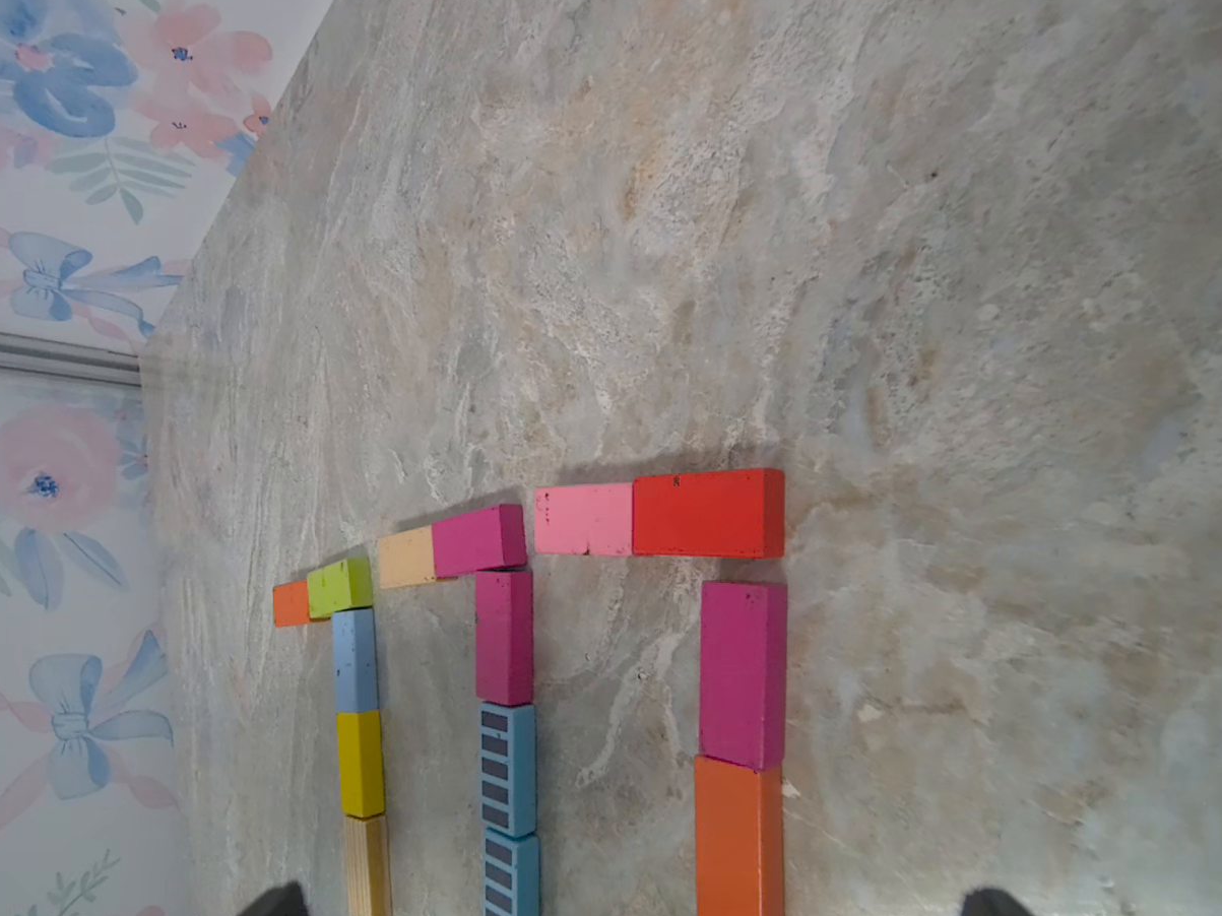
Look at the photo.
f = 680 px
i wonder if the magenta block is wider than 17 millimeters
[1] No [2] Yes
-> [2]
